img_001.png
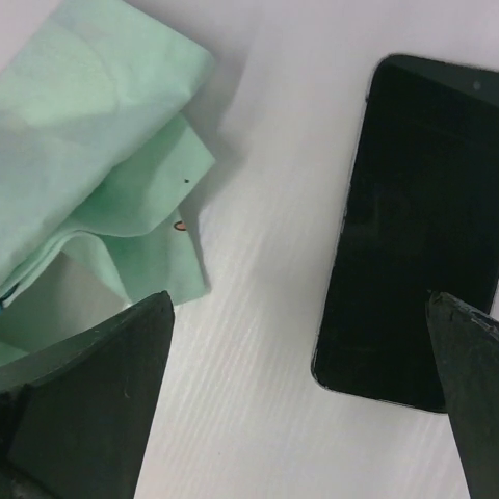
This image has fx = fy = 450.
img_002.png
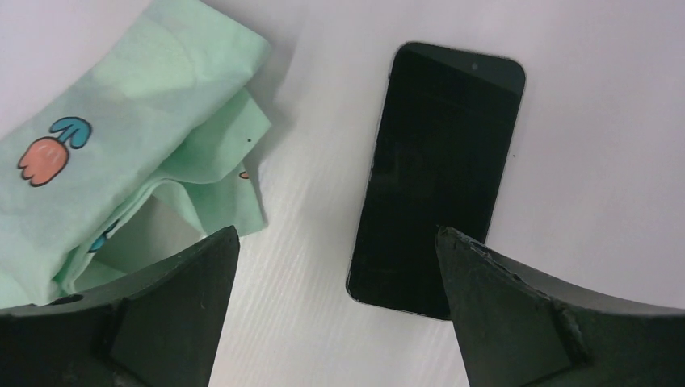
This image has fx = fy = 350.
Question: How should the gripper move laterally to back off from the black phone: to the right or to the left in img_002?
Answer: Left.

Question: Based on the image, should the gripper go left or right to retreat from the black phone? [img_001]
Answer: Left.

